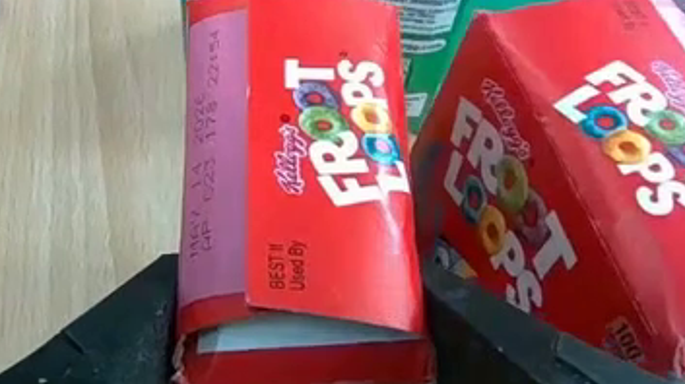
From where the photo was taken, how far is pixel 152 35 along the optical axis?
27.0 cm

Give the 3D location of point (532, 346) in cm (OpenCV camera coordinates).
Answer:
(2.1, 1.8, 7.7)

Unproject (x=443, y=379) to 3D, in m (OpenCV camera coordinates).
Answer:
(0.013, 0.026, 0.090)

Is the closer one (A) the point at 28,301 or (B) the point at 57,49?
(A) the point at 28,301

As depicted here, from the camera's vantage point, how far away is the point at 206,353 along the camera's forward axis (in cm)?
8.6

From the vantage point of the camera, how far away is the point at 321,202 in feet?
0.305

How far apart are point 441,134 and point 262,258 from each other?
7.6 centimetres

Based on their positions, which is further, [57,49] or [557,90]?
[57,49]

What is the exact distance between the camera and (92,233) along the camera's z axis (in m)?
0.218

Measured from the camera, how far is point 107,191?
0.747ft

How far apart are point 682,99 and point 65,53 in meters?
0.230

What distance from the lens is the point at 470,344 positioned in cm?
8.2

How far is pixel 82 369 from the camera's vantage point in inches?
2.48

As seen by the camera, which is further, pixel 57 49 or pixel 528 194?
pixel 57 49

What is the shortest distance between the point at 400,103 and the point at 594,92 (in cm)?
3.4

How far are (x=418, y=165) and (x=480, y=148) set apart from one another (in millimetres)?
32

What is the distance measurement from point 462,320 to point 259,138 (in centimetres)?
3.9

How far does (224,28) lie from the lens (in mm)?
108

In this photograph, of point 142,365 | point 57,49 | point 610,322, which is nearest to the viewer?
point 142,365

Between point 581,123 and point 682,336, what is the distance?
37 millimetres

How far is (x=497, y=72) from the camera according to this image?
126mm

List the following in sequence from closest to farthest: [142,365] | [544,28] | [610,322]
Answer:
[142,365] < [610,322] < [544,28]

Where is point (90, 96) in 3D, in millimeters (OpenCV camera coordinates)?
(-104, -40, 248)
